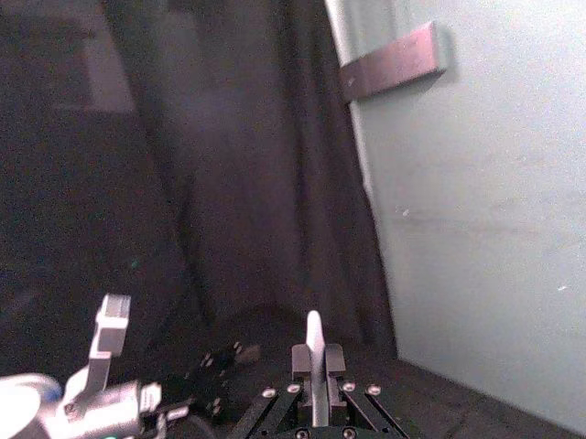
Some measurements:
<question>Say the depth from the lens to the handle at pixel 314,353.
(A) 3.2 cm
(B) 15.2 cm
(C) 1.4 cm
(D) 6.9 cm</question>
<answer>B</answer>
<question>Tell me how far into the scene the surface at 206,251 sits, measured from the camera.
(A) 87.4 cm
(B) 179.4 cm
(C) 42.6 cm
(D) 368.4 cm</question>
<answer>A</answer>
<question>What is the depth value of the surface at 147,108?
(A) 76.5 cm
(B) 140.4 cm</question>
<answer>A</answer>
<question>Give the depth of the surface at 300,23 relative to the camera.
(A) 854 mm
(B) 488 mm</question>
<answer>A</answer>
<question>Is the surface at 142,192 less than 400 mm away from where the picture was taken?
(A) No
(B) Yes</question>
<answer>A</answer>
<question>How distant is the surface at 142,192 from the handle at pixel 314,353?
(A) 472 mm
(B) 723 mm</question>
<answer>B</answer>
